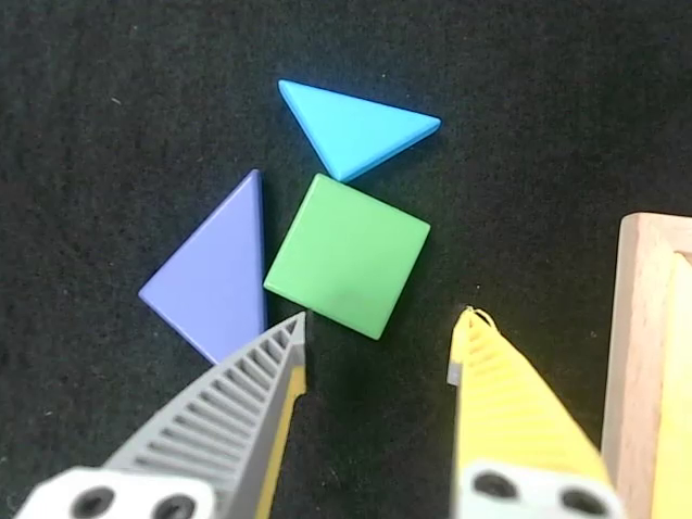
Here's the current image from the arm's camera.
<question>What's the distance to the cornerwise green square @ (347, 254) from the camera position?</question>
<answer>13.2 cm</answer>
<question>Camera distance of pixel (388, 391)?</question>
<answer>13.9 cm</answer>
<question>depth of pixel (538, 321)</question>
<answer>14.1 cm</answer>
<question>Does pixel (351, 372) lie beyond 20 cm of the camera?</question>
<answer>no</answer>
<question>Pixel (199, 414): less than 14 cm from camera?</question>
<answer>yes</answer>
